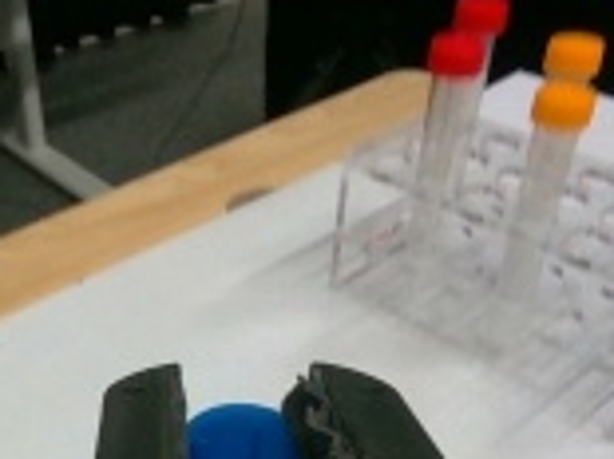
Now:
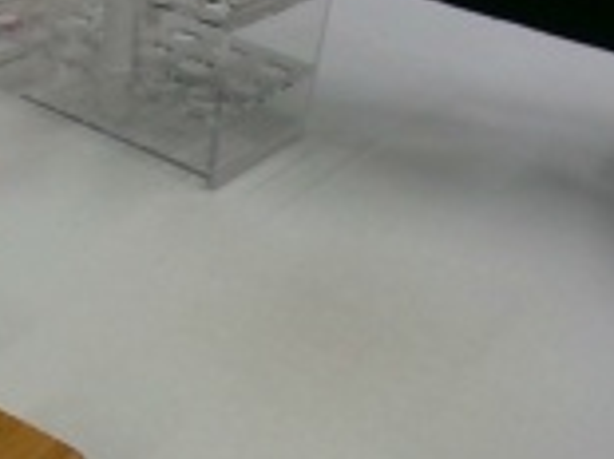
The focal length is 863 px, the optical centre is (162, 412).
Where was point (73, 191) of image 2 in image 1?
[463, 439]
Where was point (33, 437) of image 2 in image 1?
out of view
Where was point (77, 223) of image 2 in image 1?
out of view
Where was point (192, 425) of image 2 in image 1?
out of view
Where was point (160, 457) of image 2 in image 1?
out of view
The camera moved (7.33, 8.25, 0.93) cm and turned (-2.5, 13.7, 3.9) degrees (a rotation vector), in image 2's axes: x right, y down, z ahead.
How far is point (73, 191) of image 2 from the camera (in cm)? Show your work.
Match in image 1: (463, 439)
Lens distortion: small
Without the rotation = (463, 439) rotated by (2.5, -13.7, -3.9) degrees = (245, 388)
Disparity in y = 388 - 191 = 197 px
Pixels from centre = 388 - 412 = -24 px
Depth = (focal length × move down - pixels from centre × move ahead) / disparity = (863 × 8.25 - (-24) × 0.93) / 197 = (7119.75 - (-22.32)) / 197 = 7142.07 / 197 = 36.3 cm
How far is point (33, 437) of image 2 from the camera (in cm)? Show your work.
Match in image 1: out of view, so can't triangulate
Depth ≈ 23.6 cm
